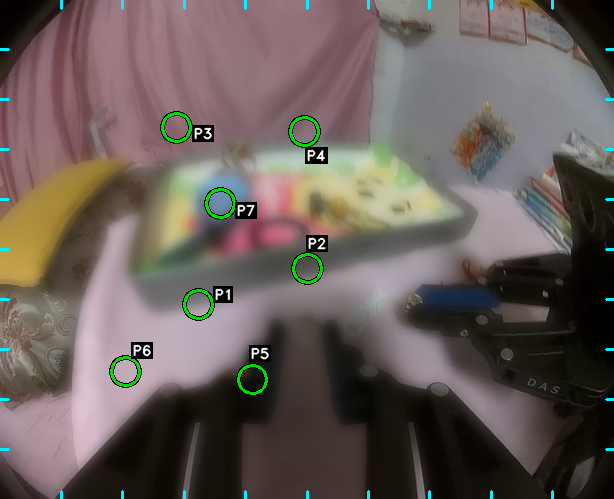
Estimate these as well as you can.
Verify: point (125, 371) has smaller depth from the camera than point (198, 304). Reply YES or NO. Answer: YES
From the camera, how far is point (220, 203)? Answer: Measured from the camera, point (220, 203) is 8.2 inches away.
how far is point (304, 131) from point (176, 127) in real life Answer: Point (304, 131) lies at a distance from point (176, 127) of about 27.6 inches.
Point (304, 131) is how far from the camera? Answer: Point (304, 131) sits 45.7 inches from the camera.
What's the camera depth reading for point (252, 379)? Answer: The camera depth at point (252, 379) is 3.0 inches.
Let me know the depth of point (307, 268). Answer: Looking through the camera, point (307, 268) is about 6.6 inches away.
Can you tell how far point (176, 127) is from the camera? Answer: From where the picture was taken, point (176, 127) is about 36.6 inches away.
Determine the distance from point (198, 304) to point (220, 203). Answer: Going straight from point (198, 304) to point (220, 203) covers 4.0 inches.
